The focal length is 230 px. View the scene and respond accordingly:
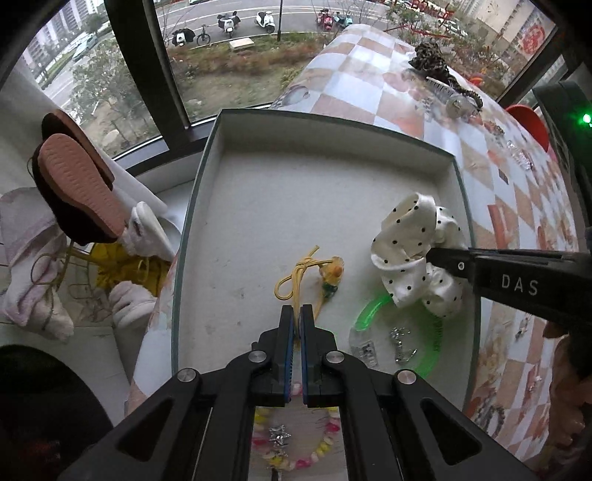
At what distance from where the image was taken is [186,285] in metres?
0.125

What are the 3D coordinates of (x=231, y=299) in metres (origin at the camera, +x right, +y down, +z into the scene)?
(-0.045, 0.031, 0.145)

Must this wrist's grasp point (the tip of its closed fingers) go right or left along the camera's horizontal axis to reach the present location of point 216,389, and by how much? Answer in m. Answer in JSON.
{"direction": "left", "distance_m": 0.028}

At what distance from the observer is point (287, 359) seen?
0.080 metres

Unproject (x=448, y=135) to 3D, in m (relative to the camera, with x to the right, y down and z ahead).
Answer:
(0.196, -0.155, 0.224)

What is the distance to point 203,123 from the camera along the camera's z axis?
62.9 cm

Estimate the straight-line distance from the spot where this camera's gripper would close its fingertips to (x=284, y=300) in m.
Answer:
0.021

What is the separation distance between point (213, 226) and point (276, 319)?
0.078 m

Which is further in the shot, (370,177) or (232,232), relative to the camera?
(370,177)

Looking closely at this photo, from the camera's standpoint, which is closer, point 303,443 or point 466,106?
point 303,443

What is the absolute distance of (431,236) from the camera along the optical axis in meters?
0.126

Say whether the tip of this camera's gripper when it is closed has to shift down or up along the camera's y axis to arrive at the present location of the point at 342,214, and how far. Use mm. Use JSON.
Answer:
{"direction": "up", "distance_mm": 64}

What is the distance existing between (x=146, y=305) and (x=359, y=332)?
531 millimetres

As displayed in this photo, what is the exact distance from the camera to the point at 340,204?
0.560ft

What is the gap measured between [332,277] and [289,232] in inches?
1.79

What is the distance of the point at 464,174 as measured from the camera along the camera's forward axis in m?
0.209

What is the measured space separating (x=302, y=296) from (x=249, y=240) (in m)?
0.053

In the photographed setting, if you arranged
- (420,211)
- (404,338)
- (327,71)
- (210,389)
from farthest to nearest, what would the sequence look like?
(327,71), (404,338), (420,211), (210,389)

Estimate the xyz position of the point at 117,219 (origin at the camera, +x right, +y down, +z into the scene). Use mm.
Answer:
(-325, -60, 310)

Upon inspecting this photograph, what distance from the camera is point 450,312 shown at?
0.427 feet

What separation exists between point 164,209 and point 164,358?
68.5cm

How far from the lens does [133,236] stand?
477 mm

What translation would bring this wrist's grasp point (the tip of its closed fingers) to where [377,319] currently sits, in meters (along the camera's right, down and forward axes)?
(0.056, 0.013, 0.021)

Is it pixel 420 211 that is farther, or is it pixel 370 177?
pixel 370 177

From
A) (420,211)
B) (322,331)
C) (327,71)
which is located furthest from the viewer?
(327,71)

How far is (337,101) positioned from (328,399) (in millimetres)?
256

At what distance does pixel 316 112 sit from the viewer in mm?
196
